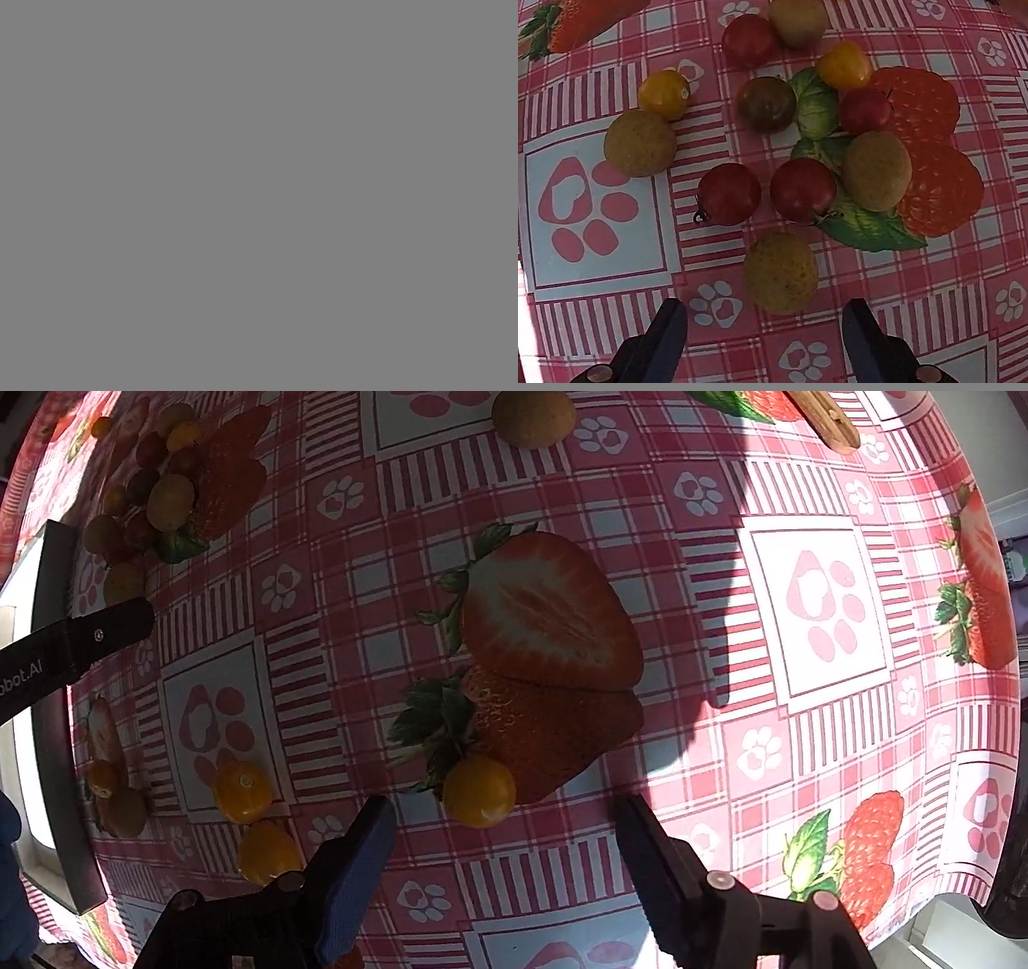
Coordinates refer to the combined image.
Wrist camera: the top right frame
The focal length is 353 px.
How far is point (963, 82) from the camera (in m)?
0.140
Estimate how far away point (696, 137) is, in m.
0.132
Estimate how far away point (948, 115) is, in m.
0.138
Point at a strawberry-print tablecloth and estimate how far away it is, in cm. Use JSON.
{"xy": [960, 327], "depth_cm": 12.9}
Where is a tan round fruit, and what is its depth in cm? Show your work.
Position in the image: (781, 273)
Edge pixels: (781, 231), (781, 314)
Apparent size = 314 - 231 = 83 px
Physical size ≈ 2.9 cm
Distance = focal length × physical size / apparent size = 353 × 2.9 / 83 = 12.3 cm
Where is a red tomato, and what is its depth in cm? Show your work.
Position in the image: (729, 193)
Edge pixels: (696, 194), (761, 194)
Apparent size = 761 - 696 = 65 px
Physical size ≈ 2.3 cm
Distance = focal length × physical size / apparent size = 353 × 2.3 / 65 = 12.5 cm
